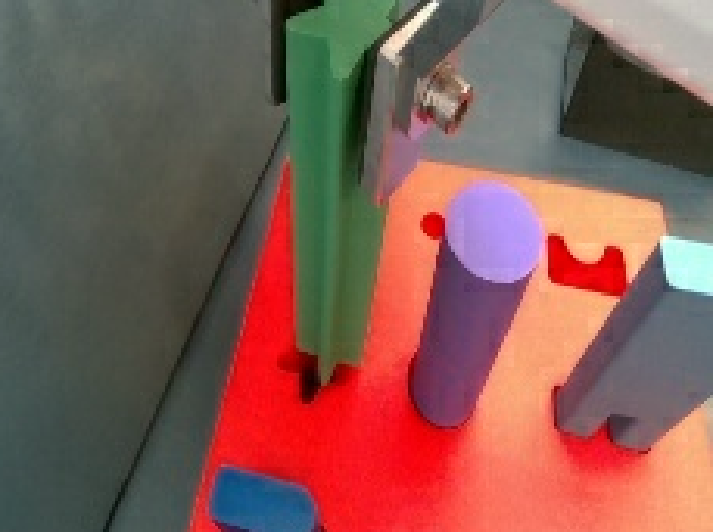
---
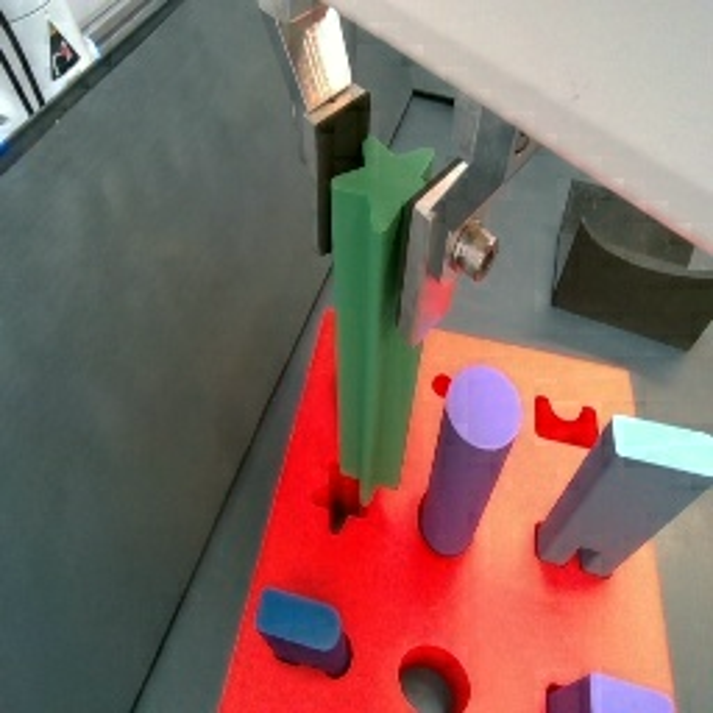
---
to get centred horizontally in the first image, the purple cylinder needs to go left.
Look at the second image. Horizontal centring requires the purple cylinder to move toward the left.
